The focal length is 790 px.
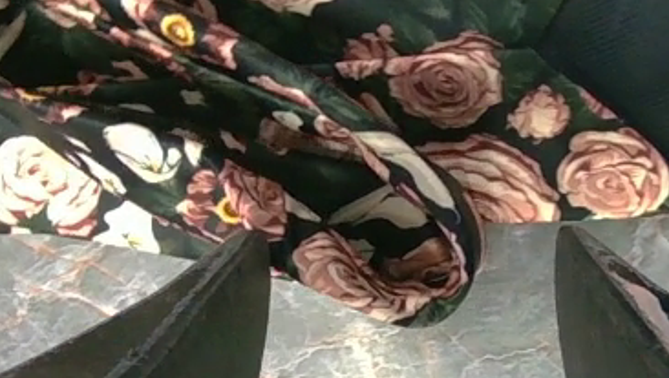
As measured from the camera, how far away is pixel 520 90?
155 mm

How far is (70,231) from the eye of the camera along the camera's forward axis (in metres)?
0.186

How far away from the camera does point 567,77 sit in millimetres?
158

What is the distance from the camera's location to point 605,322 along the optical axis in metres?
0.104

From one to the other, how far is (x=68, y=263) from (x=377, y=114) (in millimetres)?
91

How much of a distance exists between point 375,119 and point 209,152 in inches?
1.39

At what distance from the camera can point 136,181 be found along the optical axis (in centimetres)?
17.0

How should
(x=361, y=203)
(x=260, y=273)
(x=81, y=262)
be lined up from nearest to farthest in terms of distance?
(x=260, y=273), (x=361, y=203), (x=81, y=262)

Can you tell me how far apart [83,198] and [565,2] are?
4.40 inches

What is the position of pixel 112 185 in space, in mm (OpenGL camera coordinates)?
(-47, 1, -174)

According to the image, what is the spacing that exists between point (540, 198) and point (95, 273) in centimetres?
11.1

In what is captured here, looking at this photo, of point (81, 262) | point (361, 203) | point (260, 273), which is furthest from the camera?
point (81, 262)

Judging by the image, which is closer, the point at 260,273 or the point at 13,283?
the point at 260,273

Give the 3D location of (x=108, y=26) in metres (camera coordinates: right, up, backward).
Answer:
(-0.045, 0.033, -0.165)

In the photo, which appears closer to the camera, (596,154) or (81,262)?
(596,154)

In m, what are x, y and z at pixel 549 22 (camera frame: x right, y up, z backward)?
(0.044, 0.034, -0.156)

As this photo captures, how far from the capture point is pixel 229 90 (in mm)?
166

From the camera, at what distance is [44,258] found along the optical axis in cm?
20.6

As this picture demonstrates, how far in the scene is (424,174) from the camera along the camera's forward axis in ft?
0.498

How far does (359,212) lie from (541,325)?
1.99 inches

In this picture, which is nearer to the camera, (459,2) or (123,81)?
(459,2)

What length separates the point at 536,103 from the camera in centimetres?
15.6

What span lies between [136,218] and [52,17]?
49 millimetres
